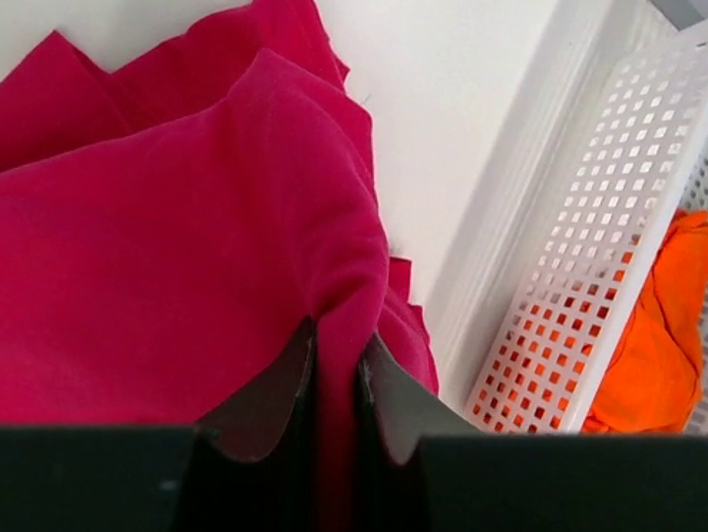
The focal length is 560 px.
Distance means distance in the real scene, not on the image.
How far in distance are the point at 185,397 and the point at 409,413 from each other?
0.15 m

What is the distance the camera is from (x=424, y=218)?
0.34 meters

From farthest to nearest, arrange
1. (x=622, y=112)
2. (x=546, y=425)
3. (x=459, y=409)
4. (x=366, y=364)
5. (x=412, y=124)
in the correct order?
1. (x=459, y=409)
2. (x=622, y=112)
3. (x=412, y=124)
4. (x=546, y=425)
5. (x=366, y=364)

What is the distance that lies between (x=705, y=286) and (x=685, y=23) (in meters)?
0.21

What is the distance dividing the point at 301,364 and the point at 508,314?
0.29m

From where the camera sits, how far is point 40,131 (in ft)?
0.75

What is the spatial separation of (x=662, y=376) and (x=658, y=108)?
0.19 meters

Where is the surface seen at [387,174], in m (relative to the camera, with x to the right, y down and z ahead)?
(0.019, -0.052, 0.317)

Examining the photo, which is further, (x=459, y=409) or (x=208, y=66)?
(x=459, y=409)

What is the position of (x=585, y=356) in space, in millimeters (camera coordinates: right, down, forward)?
(117, 46, 287)

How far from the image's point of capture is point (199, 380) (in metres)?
0.21

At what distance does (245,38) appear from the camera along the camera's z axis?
25.3 cm

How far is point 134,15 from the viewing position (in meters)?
0.24

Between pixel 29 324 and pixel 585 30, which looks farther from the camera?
pixel 585 30

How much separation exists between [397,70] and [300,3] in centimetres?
6.9

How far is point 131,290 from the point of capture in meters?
0.22

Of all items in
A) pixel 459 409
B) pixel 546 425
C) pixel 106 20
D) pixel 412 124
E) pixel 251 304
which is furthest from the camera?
pixel 459 409

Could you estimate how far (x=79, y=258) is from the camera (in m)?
0.22

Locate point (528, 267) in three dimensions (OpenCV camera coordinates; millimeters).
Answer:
(115, 1, 374)

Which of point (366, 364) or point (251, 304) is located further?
point (251, 304)

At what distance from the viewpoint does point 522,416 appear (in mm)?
317

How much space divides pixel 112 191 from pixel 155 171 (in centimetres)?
2.0

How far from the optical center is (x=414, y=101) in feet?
1.04
